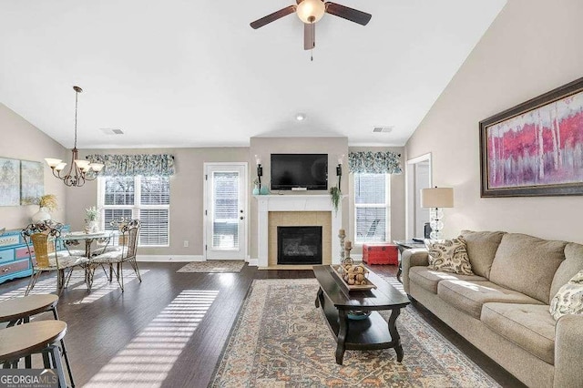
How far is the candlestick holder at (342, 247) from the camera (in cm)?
341.0
